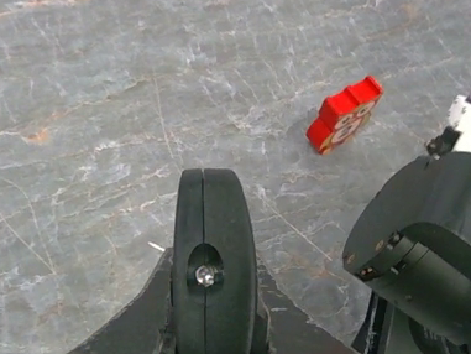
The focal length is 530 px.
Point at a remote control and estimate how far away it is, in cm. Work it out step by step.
Location: (214, 208)
Edge pixels: (169, 285), (257, 285)
Apparent span = 257 - 169 = 88 px
Real span: about 1.4 cm
Depth = focal length * real span / apparent span = 530 * 1.4 / 88 = 8.4 cm
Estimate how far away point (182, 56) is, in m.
0.498
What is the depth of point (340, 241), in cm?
43.5
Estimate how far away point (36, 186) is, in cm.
43.0
